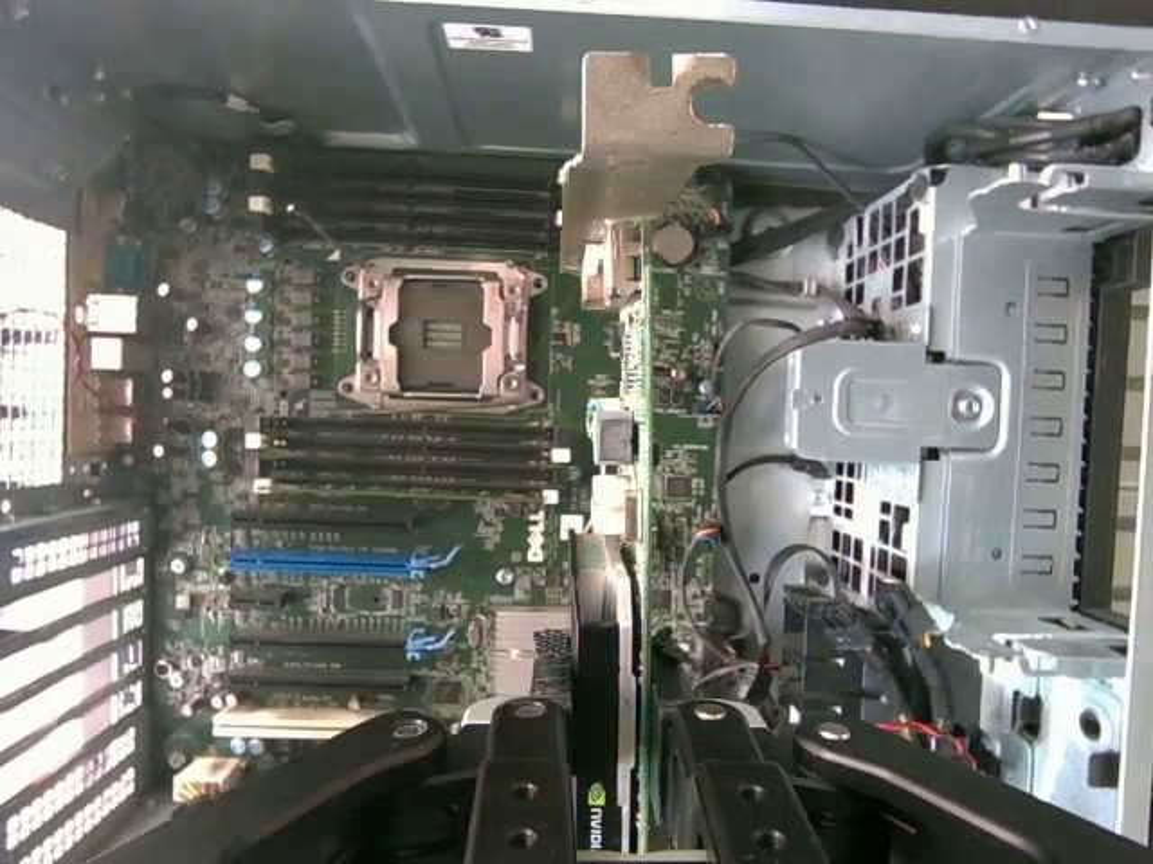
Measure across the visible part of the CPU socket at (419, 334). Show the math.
Actual size ≈ 8.4 cm
Edge pixels: (357, 333), (526, 338)
Size in pixels = √((526 - 357)² + (338 - 333)²) = 169 px
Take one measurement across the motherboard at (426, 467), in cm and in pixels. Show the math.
Actual size ≈ 27.9 cm
Edge pixels: (147, 453), (710, 482)
Size in pixels = √((710 - 147)² + (482 - 453)²) = 564 px
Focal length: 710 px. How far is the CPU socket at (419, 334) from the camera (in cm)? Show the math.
Depth = focal length × actual size / size in pixels = 710 × 8.4 / 169 = 35.3 cm
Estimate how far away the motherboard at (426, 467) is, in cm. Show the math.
Depth = focal length × actual size / size in pixels = 710 × 27.9 / 564 = 35.1 cm
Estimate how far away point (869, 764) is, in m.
0.091
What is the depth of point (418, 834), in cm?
9.4
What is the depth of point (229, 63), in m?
0.274
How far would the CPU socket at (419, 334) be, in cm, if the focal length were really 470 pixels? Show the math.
Depth = focal length × actual size / size in pixels = 470 × 8.4 / 169 = 23.4 cm
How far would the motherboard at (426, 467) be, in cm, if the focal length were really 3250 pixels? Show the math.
Depth = focal length × actual size / size in pixels = 3250 × 27.9 / 564 = 160.8 cm
